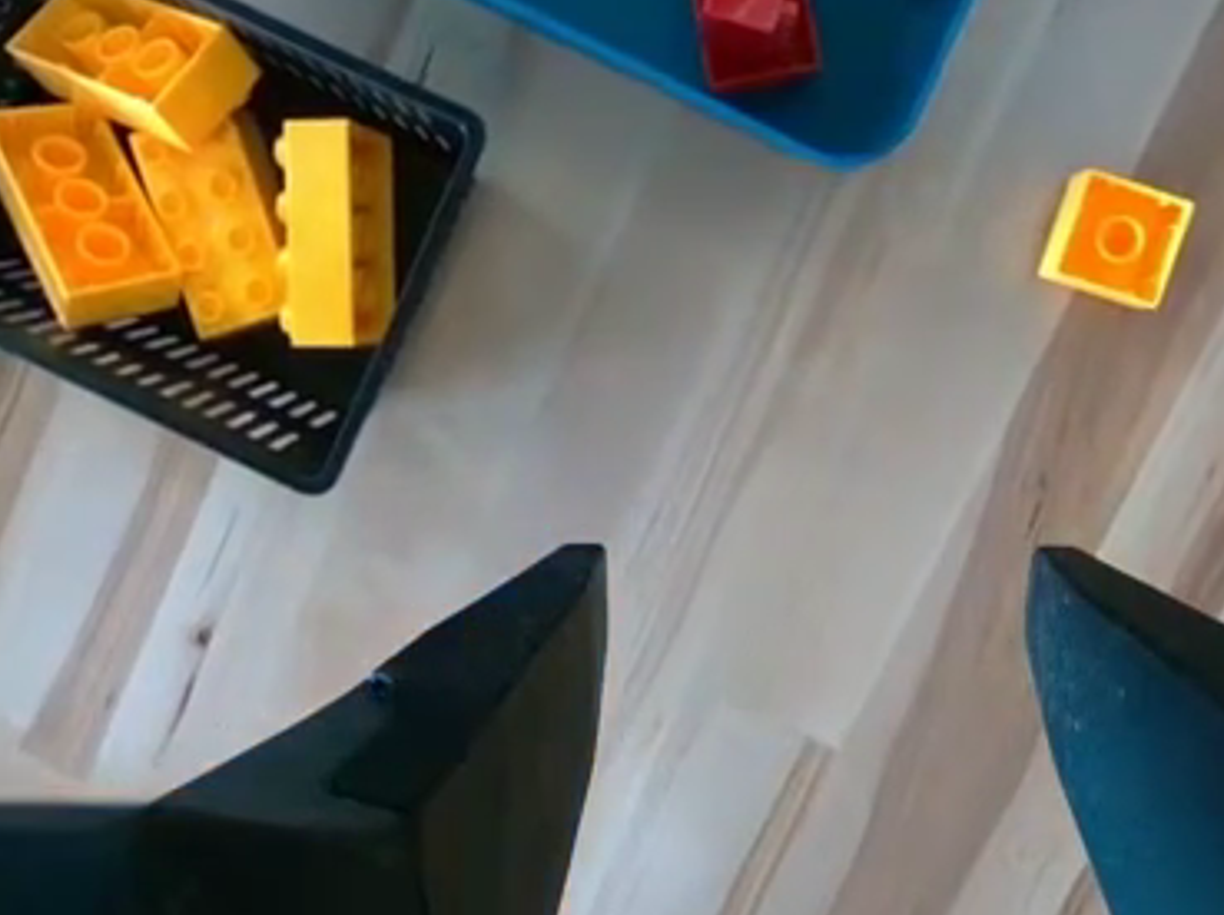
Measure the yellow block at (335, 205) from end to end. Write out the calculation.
True size ≈ 6.4 cm
Endpoints: (335, 121), (335, 346)
Size in the image = 346 - 121 = 225 px
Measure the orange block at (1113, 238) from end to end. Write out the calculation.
True size ≈ 3.7 cm
Endpoints: (1055, 219), (1175, 258)
Size in the image = sqrt((1175 - 1055)^2 + (258 - 219)^2) = 126 px
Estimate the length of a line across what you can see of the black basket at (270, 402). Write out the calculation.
True size ≈ 11.1 cm
Endpoints: (56, 373), (231, 4)
Size in the image = sqrt((231 - 56)^2 + (373 - 4)^2) = 408 px
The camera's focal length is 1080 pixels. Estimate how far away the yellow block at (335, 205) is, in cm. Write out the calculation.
Distance = focal length * true size / size in the image = 1080 * 6.4 / 225 = 30.7 cm
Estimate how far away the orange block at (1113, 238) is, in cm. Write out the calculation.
Distance = focal length * true size / size in the image = 1080 * 3.7 / 126 = 31.7 cm
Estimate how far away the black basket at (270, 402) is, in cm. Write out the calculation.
Distance = focal length * true size / size in the image = 1080 * 11.1 / 408 = 29.4 cm
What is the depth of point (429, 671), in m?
0.077
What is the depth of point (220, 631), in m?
0.353
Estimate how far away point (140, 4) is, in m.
0.311
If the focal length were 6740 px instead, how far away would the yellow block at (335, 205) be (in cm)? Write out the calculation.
Distance = focal length * true size / size in the image = 6740 * 6.4 / 225 = 191.7 cm
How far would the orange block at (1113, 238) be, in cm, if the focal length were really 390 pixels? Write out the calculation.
Distance = focal length * true size / size in the image = 390 * 3.7 / 126 = 11.5 cm
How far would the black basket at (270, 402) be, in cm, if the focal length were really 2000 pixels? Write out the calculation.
Distance = focal length * true size / size in the image = 2000 * 11.1 / 408 = 54.4 cm
